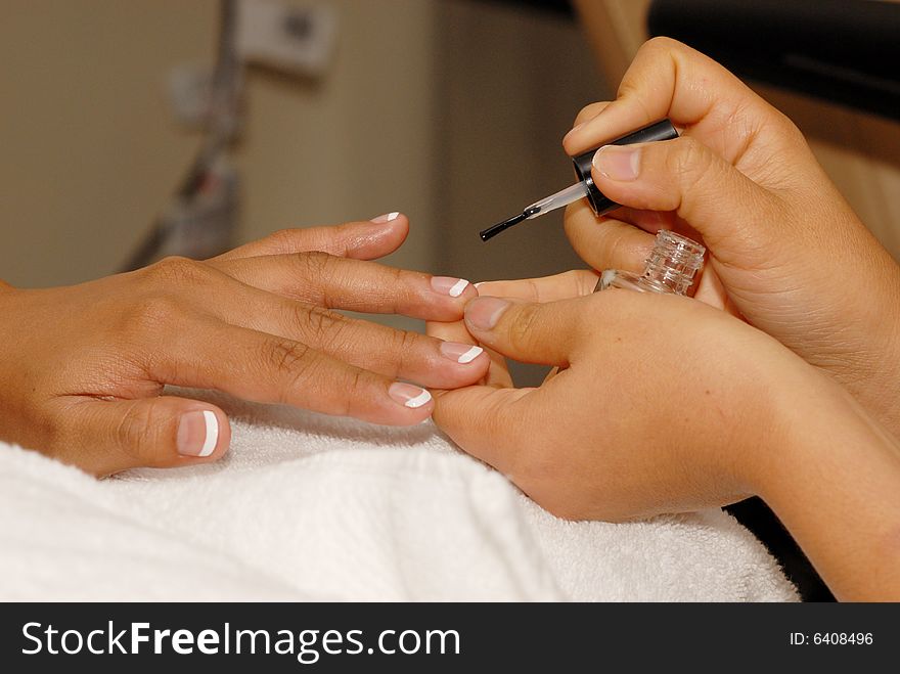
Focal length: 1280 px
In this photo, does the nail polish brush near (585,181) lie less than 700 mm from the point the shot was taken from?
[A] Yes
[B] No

A

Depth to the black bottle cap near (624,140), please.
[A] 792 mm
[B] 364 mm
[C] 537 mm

B

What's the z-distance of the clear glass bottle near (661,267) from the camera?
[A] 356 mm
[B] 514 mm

A

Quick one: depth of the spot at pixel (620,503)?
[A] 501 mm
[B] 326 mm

B

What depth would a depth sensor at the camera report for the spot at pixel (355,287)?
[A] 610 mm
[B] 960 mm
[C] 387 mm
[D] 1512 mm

C

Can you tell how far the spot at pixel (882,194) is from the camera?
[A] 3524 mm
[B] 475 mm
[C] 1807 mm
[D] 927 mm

B

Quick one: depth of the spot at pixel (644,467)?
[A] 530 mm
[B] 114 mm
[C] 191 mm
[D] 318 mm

D

